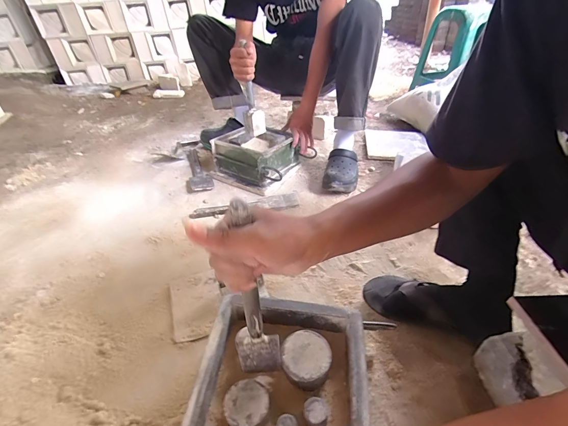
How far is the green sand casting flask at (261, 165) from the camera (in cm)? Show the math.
Endpoints: (213, 161), (301, 161)
Physical span ≈ 31.3 cm
Span in the image = 301 − 213 = 88 px
Focal length ≈ 290 px
Distance from the camera = focal length × physical span / span in the image = 290 × 31.3 / 88 = 103.1 cm
